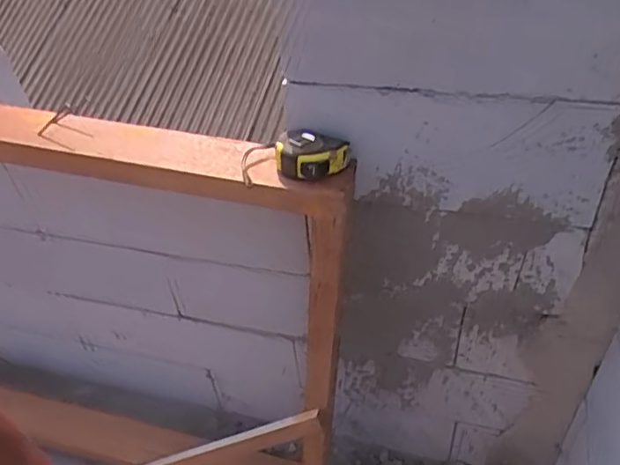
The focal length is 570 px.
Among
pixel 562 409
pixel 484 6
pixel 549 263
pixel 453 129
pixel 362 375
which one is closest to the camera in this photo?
pixel 484 6

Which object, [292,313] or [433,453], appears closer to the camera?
[292,313]

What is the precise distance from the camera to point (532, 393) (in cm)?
108.1

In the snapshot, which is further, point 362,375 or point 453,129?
point 362,375

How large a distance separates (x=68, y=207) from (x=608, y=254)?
3.126 feet

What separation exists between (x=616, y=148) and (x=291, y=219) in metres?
0.489

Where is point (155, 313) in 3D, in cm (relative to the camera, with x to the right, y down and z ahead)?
(-34.8, 18.3, 127.9)

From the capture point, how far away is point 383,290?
101.0cm

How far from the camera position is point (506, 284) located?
0.912 metres

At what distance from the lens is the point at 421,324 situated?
1.040 m

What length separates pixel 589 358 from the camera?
956 millimetres

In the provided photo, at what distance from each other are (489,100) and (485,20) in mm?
115

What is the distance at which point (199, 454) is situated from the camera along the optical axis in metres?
1.248

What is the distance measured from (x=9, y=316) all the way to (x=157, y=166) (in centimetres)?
90.9

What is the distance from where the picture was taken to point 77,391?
5.048ft

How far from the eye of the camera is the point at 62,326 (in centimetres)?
143.6

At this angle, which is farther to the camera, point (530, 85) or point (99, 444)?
point (99, 444)

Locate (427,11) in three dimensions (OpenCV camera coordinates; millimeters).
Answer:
(133, -250, 641)

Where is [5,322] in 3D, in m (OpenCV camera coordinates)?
(-0.795, 0.236, 1.485)

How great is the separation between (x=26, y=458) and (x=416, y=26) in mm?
590

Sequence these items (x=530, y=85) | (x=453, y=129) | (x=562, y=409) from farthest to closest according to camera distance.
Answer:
(x=562, y=409) → (x=453, y=129) → (x=530, y=85)

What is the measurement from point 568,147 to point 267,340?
28.66 inches

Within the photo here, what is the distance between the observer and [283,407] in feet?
4.584
